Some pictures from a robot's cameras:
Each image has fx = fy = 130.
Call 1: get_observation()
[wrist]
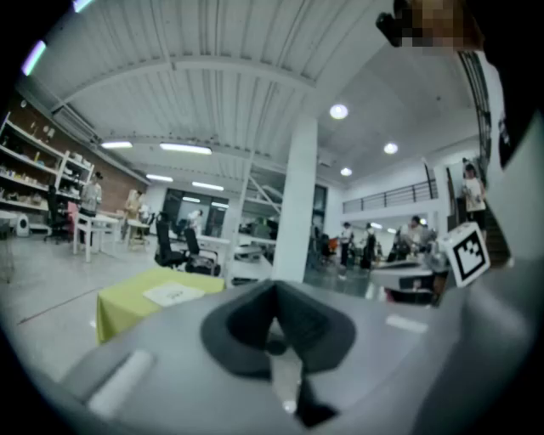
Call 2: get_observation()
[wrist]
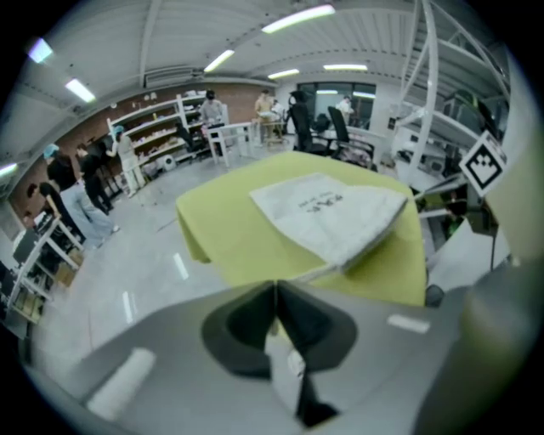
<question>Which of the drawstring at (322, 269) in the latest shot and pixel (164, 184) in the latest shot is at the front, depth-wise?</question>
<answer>the drawstring at (322, 269) in the latest shot</answer>
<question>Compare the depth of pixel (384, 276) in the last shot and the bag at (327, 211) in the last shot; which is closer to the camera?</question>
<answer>pixel (384, 276) in the last shot</answer>
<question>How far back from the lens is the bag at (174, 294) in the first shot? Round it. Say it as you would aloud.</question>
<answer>fifty-four centimetres</answer>
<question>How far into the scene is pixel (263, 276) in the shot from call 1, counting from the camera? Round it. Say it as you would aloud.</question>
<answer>one hundred thirty-four centimetres</answer>
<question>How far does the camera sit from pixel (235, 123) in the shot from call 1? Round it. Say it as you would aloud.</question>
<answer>one hundred ninety-three centimetres</answer>
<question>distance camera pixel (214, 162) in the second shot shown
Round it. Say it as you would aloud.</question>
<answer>two hundred eighty-five centimetres</answer>
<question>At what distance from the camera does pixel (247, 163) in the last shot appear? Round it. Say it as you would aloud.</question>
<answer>two hundred fifty-seven centimetres</answer>
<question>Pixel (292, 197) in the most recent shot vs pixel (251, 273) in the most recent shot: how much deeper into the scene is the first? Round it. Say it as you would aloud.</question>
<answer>twelve centimetres</answer>
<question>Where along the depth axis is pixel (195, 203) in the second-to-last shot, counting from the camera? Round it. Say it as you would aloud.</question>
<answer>four hundred eighty-three centimetres</answer>
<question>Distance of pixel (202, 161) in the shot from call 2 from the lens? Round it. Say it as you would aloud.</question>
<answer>three hundred twelve centimetres</answer>
